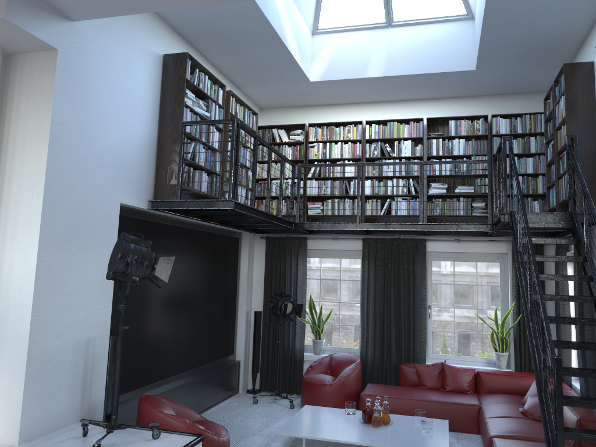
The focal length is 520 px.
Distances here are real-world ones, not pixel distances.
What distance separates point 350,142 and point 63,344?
5.01 metres

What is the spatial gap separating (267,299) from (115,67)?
173 inches

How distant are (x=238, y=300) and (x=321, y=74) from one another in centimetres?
360

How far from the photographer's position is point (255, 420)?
6.38 meters

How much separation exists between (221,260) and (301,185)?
169 cm

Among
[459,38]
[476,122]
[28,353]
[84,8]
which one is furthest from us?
[476,122]

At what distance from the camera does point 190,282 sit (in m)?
6.48

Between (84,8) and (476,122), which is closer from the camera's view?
(84,8)

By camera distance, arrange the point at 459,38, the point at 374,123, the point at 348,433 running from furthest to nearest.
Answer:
the point at 374,123
the point at 459,38
the point at 348,433

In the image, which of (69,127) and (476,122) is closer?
(69,127)

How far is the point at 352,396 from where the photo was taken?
6801mm

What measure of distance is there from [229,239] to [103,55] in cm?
359

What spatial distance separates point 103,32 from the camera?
4.66 meters

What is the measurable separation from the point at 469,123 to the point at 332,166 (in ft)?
6.91

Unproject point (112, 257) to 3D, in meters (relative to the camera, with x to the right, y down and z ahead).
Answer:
(-1.43, 0.42, 3.99)

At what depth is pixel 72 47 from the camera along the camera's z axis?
4271mm

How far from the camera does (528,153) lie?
23.5 feet

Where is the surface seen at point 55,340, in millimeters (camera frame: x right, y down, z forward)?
(-1916, 1083, 4067)

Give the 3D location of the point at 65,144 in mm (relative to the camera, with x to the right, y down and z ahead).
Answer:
(-1888, -472, 4187)

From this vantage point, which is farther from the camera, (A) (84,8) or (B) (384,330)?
(B) (384,330)

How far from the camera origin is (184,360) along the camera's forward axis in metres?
6.32

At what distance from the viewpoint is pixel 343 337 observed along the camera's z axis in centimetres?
789

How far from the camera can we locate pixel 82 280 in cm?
438
